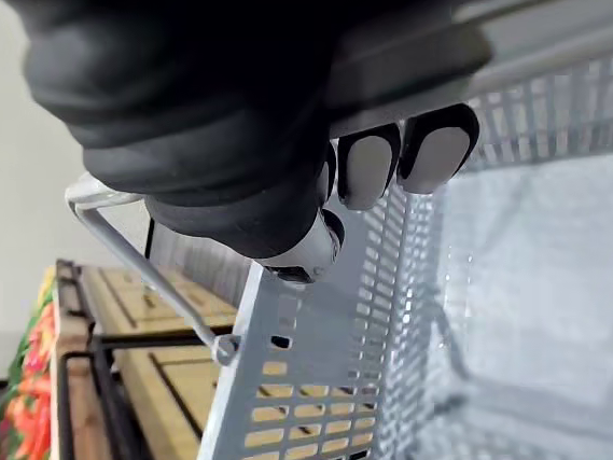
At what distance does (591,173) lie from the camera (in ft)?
0.798

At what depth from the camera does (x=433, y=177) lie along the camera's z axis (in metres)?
0.104

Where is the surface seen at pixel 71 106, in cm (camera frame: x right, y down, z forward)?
(-3.5, -1.8, 4.8)

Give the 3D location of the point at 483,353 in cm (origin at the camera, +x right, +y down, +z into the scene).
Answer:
(14.5, 10.2, 26.4)

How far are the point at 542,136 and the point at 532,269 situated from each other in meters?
0.103

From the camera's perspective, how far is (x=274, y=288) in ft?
0.631

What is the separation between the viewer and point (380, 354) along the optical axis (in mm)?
292

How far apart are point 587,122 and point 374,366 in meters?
0.244

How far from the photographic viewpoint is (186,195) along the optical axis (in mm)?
64

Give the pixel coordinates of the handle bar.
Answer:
[148, 270]

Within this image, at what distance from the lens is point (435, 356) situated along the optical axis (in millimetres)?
282

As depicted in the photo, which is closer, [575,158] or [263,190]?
[263,190]

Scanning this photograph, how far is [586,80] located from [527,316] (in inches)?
6.58

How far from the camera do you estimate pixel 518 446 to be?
227 mm

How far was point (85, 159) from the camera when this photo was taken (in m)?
0.060

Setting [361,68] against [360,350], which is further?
[360,350]
